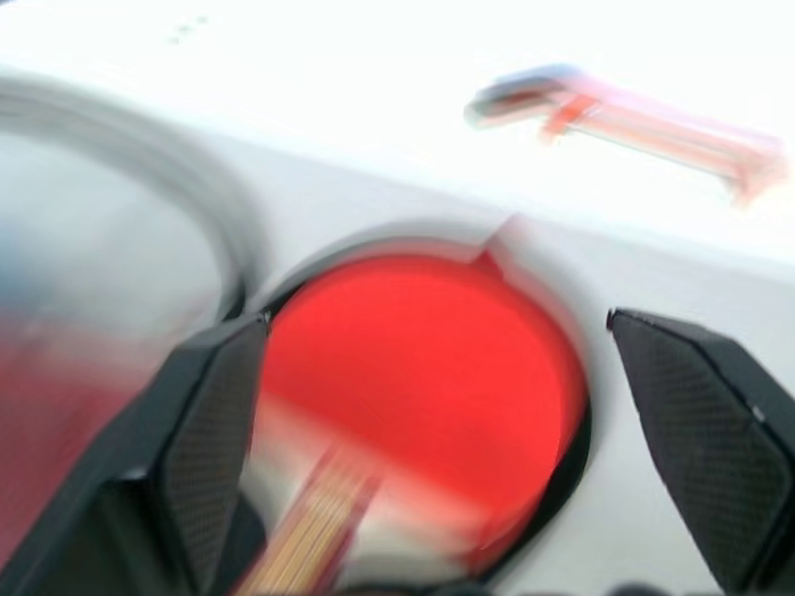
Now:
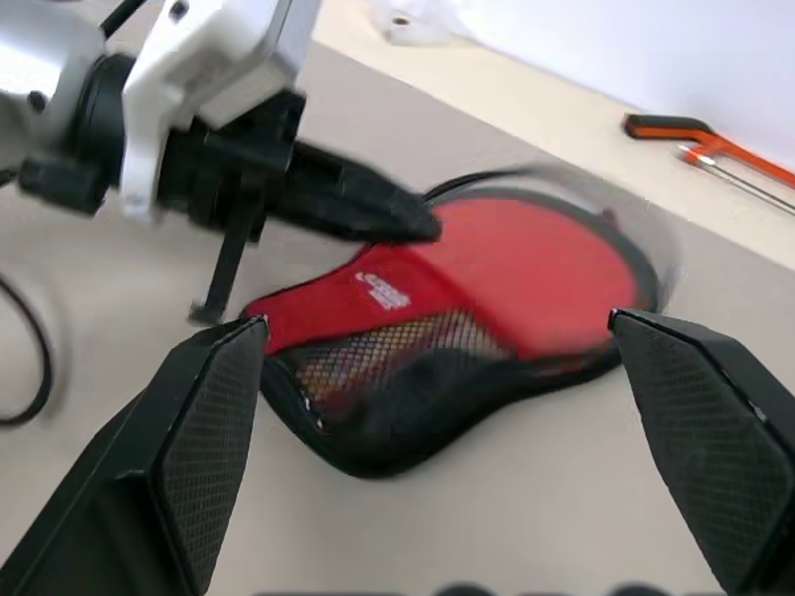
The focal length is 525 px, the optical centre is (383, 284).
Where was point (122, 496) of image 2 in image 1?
on the gripper
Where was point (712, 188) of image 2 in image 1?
[586, 161]
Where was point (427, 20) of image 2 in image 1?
[218, 26]
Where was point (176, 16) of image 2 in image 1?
out of view
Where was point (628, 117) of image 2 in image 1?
[478, 93]
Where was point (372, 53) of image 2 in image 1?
[158, 87]
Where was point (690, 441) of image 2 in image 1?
on the gripper
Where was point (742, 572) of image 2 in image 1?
on the gripper
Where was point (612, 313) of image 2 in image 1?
on the gripper
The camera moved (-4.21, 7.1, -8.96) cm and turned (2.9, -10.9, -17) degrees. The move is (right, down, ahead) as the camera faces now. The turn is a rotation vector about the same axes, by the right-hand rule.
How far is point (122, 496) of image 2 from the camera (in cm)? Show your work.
Match in image 1: it moves with the camera, so can't triangulate
Depth ≈ 5.8 cm
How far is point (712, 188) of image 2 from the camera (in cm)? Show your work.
Match in image 1: (586, 161)
Lens distortion: small
With the camera's turn undone = (586, 161) rotated by (-2.9, 10.9, 17) degrees = (735, 263)
Parallax in y = 263 − 188 = 75 px
Pixels from centre = 263 − 284 = -21 px
Depth = (focal length × move down − pixels from centre × move ahead) / parallax = (525 × 7.1 − (-21) × (-8.96)) / 75 = (3727.5 − 188.16) / 75 = 3539.34 / 75 = 47.2 cm
